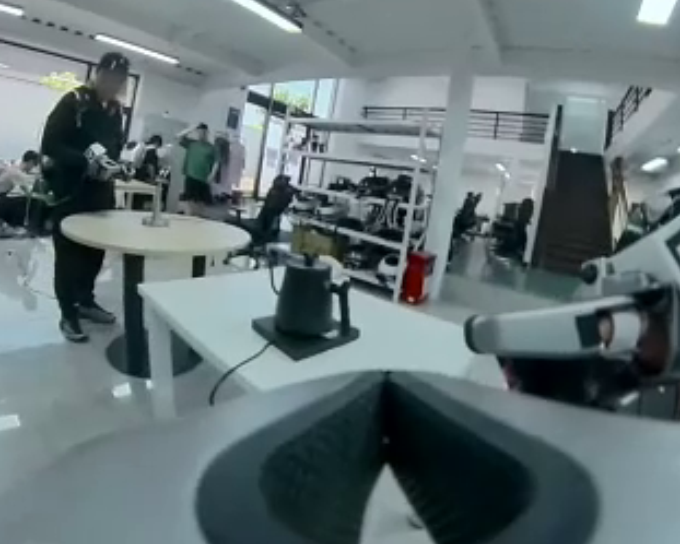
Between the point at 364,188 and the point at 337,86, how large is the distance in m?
2.76

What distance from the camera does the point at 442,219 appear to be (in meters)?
3.38

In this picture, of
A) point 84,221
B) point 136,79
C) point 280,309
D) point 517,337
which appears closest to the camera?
point 517,337

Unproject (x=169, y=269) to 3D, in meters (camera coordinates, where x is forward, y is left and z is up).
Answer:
(3.245, 1.733, -0.019)

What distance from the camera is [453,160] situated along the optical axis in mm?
3210

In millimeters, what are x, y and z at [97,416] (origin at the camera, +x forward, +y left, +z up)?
(1304, 1071, -672)

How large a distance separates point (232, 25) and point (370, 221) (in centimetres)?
285.2

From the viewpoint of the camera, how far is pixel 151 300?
2.684ft

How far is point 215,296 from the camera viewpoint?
91.8 cm

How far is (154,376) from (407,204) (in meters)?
2.65

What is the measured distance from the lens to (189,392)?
5.438ft

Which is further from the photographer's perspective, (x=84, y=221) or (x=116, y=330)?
(x=116, y=330)

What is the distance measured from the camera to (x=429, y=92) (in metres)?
4.17

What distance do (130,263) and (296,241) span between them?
8.191 feet

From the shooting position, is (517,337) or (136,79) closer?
(517,337)

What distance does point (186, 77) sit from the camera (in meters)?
4.71

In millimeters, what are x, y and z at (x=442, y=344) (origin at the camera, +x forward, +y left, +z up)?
(827, -259, -191)

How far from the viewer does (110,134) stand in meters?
1.62

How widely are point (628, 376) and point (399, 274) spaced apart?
10.103 feet

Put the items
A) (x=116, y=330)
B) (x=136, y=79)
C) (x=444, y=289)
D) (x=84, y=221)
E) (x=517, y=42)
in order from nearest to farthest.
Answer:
1. (x=84, y=221)
2. (x=116, y=330)
3. (x=517, y=42)
4. (x=444, y=289)
5. (x=136, y=79)

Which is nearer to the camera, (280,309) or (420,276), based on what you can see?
(280,309)

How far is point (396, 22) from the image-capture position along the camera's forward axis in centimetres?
264.4

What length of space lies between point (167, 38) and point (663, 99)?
19.598 feet
